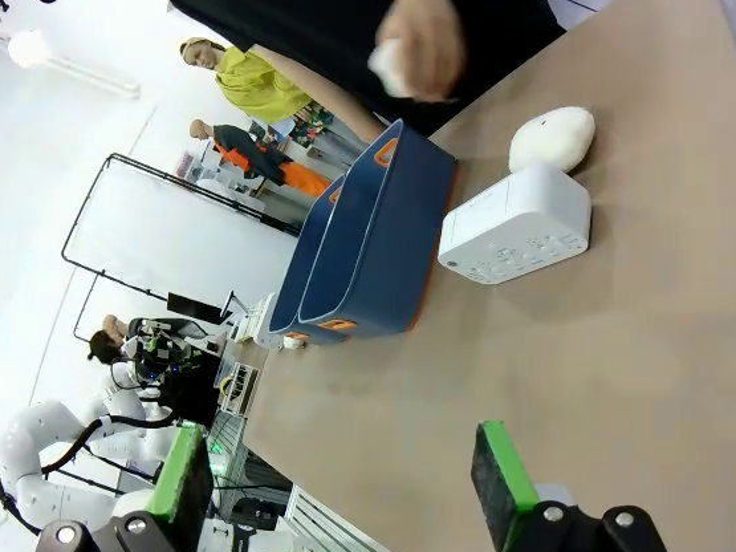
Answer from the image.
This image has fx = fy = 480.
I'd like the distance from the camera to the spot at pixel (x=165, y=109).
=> ~4626 millimeters
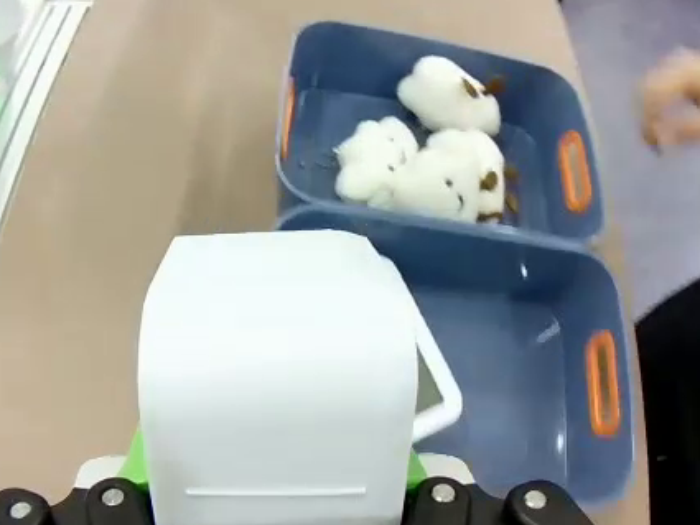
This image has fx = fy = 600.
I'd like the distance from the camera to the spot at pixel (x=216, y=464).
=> ~90 millimeters
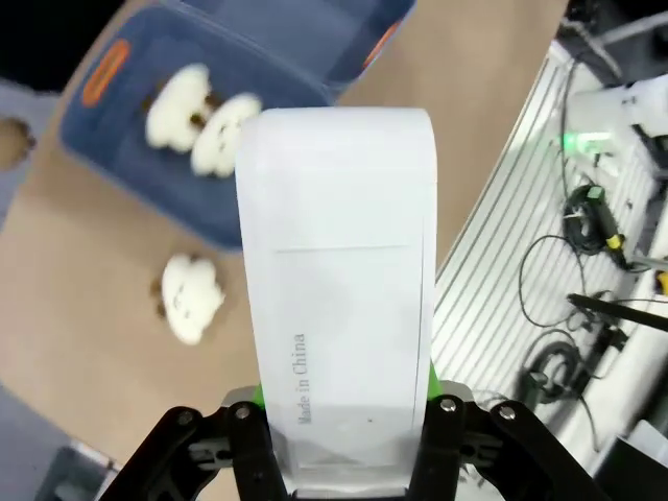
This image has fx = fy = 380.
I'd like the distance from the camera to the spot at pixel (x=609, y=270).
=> ~760 millimeters
